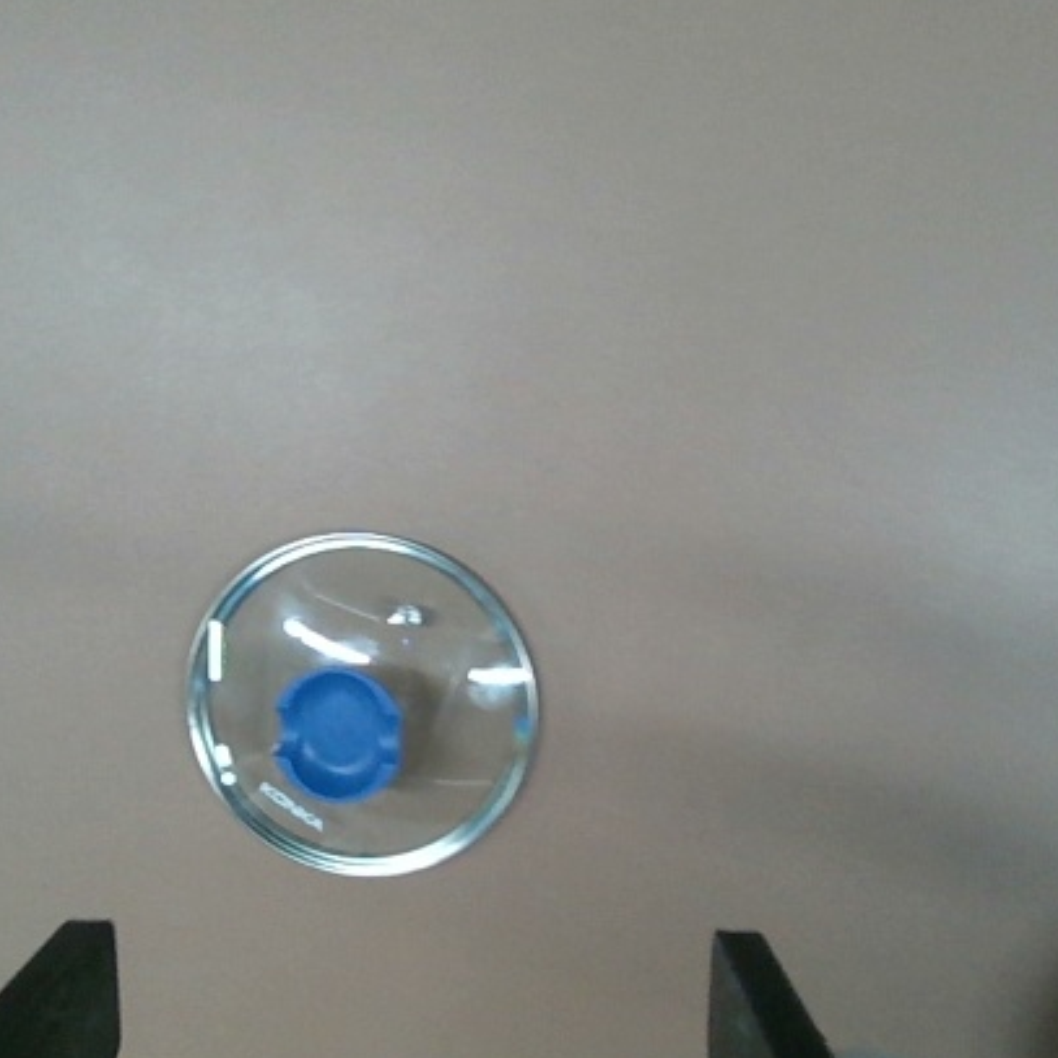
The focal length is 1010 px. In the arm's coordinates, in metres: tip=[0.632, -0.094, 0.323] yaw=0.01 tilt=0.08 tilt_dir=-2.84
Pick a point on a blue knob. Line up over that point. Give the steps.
Blue knob: at (341, 718)
Where the gripper would land: (513, 658)
Gap right in the picture: about -0.075 m
Gap up in the picture: about -0.018 m
Picture right, in the arm's axes = (cos(yaw), sin(yaw)) = (cos(0.01), sin(0.01)) = (1.000, 0.010)
Picture up, in the arm's axes = (-sin(yaw), cos(yaw)) = (-0.010, 1.000)
Move = gap right * picture right + gap up * picture up = -0.075 * (1.000, 0.010) + (-0.018) * (-0.010, 1.000) = (-0.075, -0.019) m
New position = tip + move = (0.632, -0.094) + (-0.075, -0.019) = (0.557, -0.113) m
Length of the move = sqrt((-0.075)^2 + (-0.019)^2) = 0.077 m
Lined up to begin with (within 0.02 m)? 0.077 >= 0.02, so no
